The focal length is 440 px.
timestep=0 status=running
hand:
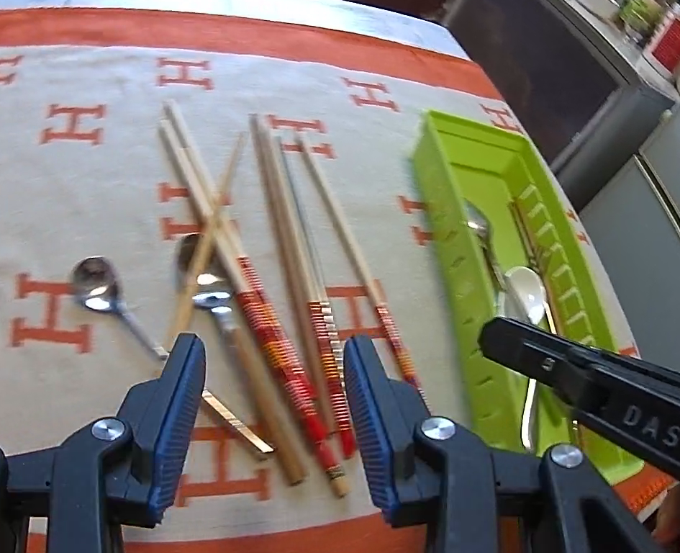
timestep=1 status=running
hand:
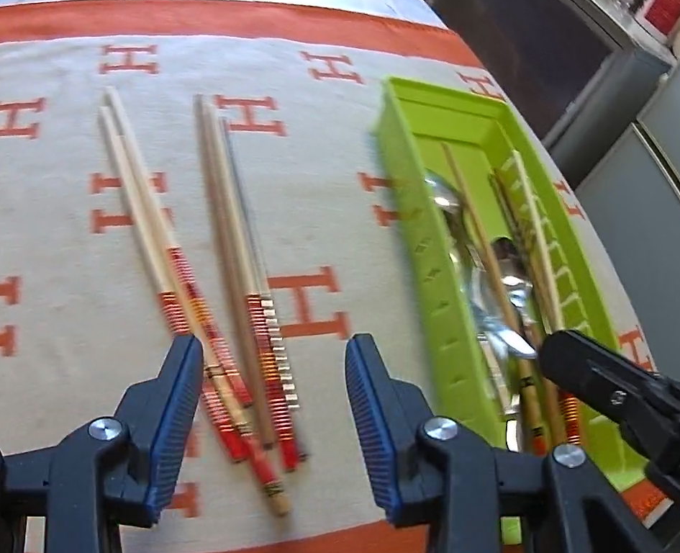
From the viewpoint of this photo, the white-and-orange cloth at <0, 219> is 197 mm away.
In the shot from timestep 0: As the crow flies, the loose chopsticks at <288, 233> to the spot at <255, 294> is 50 mm.
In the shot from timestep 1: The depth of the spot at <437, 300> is 237 mm.
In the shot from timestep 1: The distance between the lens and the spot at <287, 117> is 306 mm.
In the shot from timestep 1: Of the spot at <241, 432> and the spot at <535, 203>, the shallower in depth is the spot at <241, 432>.
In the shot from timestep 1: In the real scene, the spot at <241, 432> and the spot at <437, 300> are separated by 121 mm, point to point.
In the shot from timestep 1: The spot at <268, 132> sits 293 mm from the camera.
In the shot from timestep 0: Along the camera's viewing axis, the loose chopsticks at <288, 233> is 275 mm out.
